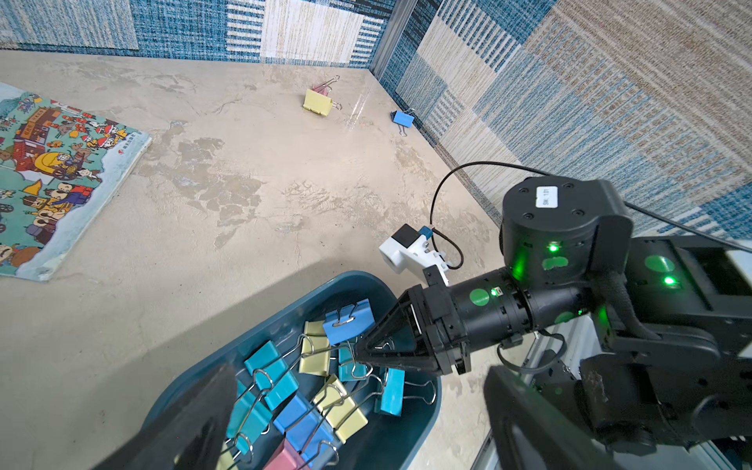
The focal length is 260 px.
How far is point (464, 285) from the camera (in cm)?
23.2
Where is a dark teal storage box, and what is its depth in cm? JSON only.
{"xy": [385, 444], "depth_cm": 26.0}
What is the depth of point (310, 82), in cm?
57.0
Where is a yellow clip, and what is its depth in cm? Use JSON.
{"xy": [314, 364], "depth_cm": 27.8}
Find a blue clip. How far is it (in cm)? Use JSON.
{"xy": [346, 322], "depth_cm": 28.2}
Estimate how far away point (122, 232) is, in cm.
27.6
